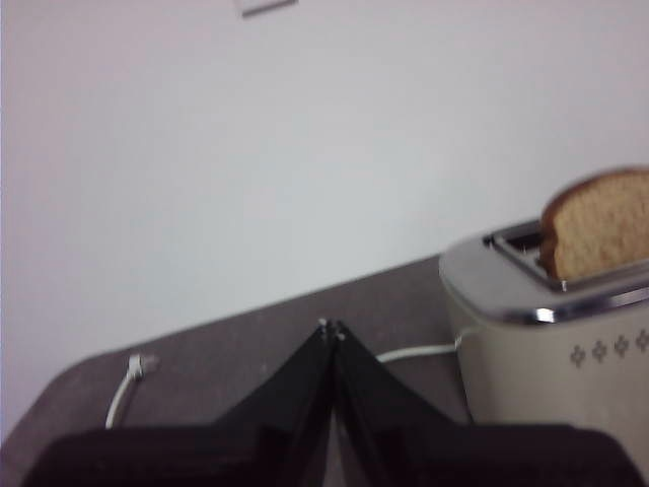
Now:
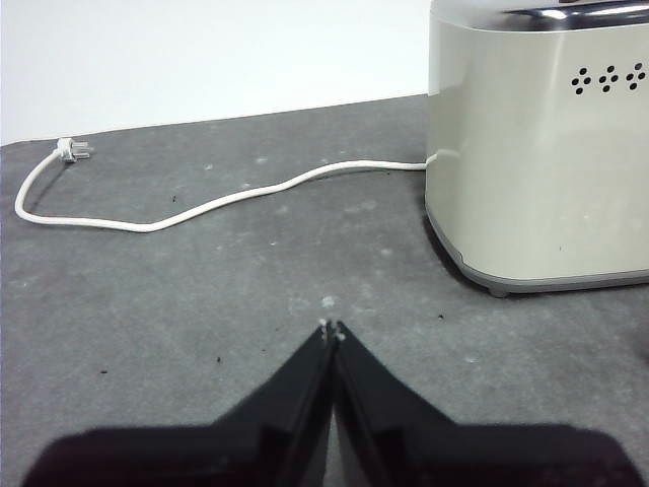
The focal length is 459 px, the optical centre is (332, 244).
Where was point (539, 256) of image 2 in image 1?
hidden
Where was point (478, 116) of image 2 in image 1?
[500, 374]
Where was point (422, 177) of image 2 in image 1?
[459, 360]
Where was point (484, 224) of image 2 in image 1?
hidden
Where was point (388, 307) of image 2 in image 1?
out of view
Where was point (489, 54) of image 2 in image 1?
[498, 335]
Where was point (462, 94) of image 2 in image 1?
[483, 353]
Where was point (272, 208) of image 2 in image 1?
hidden
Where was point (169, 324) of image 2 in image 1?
out of view
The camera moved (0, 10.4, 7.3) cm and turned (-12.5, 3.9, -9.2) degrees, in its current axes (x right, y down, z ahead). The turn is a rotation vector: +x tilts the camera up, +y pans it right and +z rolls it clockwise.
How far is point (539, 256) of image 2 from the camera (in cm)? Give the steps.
Same point in image 1: hidden, so can't triangulate
Depth by eye ~ 28.2 cm
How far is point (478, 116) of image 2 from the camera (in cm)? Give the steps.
Same point in image 1: (500, 374)
Lens distortion: small
Without the rotation = (500, 374) rotated by (12.5, -3.9, 9.2) degrees = (446, 290)
Parallax in y = 290 - 116 = 174 px
Pixels from centre = 290 - 244 = 46 px
Depth = (focal length * move down - pixels from centre * move ahead) / parallax = (459 * 10.4 - 46 * 7.3) / 174 = (4773.6 - 335.8) / 174 = 4437.8 / 174 = 25.5 cm
